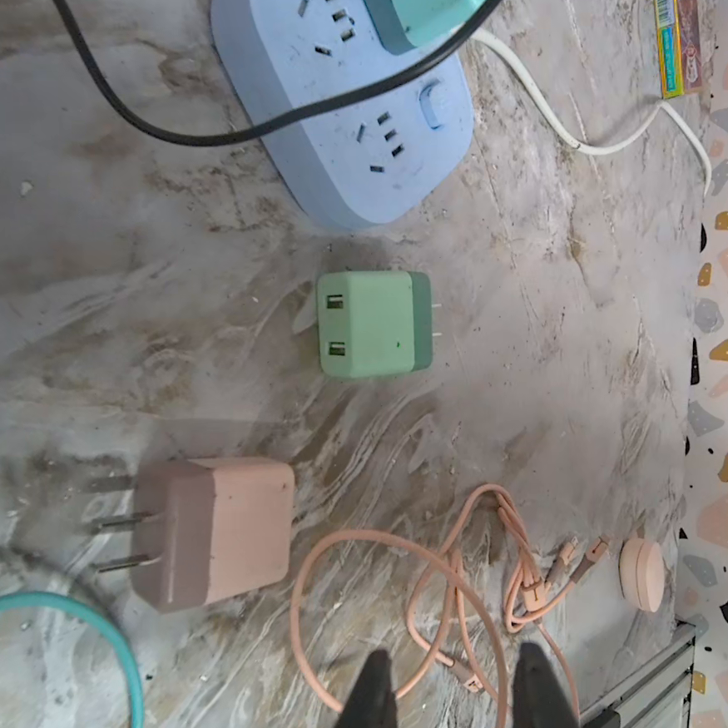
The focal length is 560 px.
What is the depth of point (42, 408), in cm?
16.4
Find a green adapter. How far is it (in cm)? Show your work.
Position in the image: (377, 307)
Edge pixels: (319, 324), (431, 324)
Apparent size = 431 - 319 = 112 px
Real size ~ 4.8 cm
Depth = focal length * real size / apparent size = 560 * 4.8 / 112 = 24.0 cm
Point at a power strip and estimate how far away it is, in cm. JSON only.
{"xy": [360, 161], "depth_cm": 21.2}
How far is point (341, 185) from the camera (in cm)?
20.7
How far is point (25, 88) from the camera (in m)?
0.158
